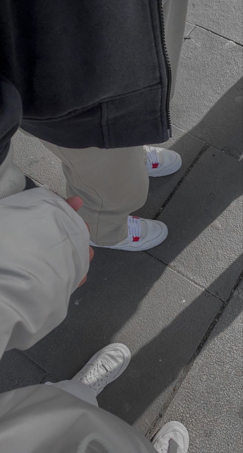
* **closest to lens, the white trouser leg located at (76,390) or point (121,23):** point (121,23)
* **closest to lens, the pant leg located at (106,186) or the white sneaker located at (141,234):** pant leg
* **closest to lens, the sneaker sole located at (142,247) or point (219,53):** sneaker sole located at (142,247)
* **closest to lens, point (197,301) or point (11,250):** point (11,250)
